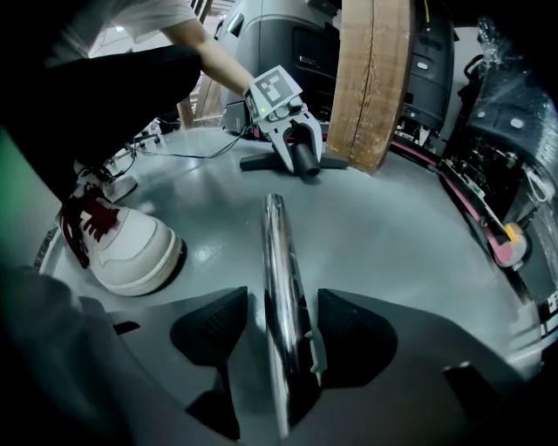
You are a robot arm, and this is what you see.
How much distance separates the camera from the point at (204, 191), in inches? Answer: about 9.1 in
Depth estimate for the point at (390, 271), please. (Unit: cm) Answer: about 12.9 cm
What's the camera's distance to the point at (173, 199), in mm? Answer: about 217 mm
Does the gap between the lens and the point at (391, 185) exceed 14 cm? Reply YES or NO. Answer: YES
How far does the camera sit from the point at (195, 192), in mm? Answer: about 228 mm
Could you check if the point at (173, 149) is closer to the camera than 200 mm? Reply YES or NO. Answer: NO
